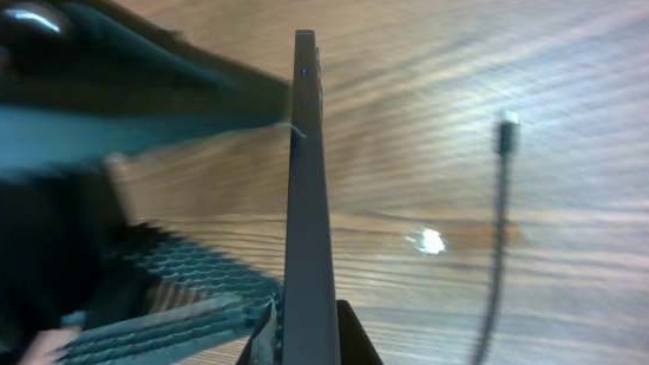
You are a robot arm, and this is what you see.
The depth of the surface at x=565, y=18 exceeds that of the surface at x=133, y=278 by 10 centimetres.
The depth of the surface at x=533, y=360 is 25 centimetres.
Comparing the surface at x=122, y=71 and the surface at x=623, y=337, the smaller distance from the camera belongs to the surface at x=122, y=71.
